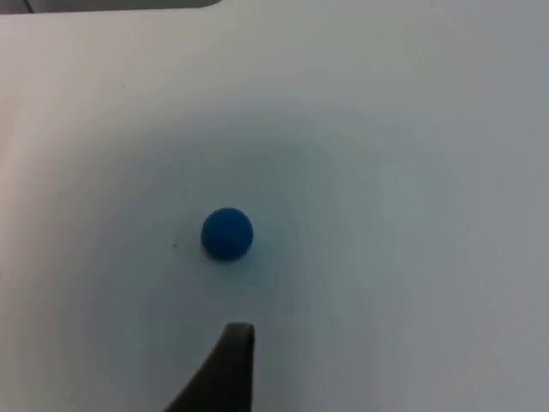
4 inches wide hole, the ball pass or not
Answer:
Yes
What's the depth of the ball in this frame? Answer in inches. Leave out the unit.
Answer:
17.0
